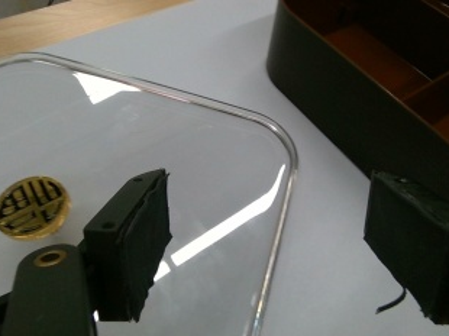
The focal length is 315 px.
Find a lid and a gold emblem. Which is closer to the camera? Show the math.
Lid: pixel (153, 121), depth ≈ 23.0 cm
Gold emblem: pixel (30, 208), depth ≈ 15.3 cm
Comparison: 15.3 < 23.0
Closer: gold emblem
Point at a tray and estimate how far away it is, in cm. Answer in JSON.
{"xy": [370, 109], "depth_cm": 19.5}
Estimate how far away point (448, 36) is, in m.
0.250
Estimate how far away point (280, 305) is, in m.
0.172
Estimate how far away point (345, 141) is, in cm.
22.4
